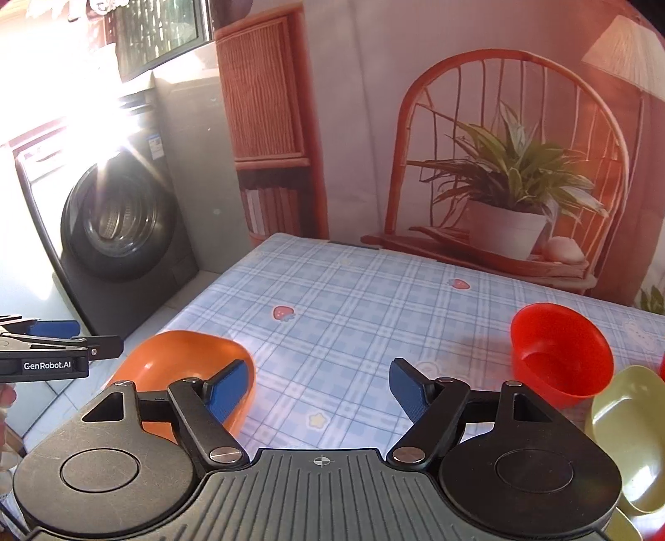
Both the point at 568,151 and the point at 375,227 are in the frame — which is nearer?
the point at 568,151

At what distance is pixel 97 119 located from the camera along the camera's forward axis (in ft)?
2.527

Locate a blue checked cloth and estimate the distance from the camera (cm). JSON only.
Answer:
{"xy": [353, 300], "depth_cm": 37.0}

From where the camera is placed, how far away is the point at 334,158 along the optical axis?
1.633 feet

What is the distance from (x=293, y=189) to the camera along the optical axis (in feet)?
1.846

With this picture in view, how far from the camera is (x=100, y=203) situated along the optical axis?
907mm

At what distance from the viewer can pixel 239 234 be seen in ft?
4.047

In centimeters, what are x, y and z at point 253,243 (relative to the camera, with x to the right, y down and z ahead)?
(-15.6, -11.1, 70.8)

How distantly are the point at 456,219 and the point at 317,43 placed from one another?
369 millimetres

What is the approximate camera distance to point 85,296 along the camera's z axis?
91.0 centimetres

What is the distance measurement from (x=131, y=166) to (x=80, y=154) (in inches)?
8.95

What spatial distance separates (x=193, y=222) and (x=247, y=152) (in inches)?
34.44

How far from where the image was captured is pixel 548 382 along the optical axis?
9.17 inches

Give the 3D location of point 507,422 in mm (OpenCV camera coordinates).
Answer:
(47, 33, 62)

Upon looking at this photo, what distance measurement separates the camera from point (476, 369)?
0.870 ft

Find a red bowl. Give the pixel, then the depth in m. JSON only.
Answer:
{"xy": [561, 354], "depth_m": 0.243}

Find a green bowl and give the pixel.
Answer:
(632, 441)

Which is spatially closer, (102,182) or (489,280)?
(489,280)

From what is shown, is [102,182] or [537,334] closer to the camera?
[537,334]

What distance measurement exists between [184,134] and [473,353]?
1232 mm
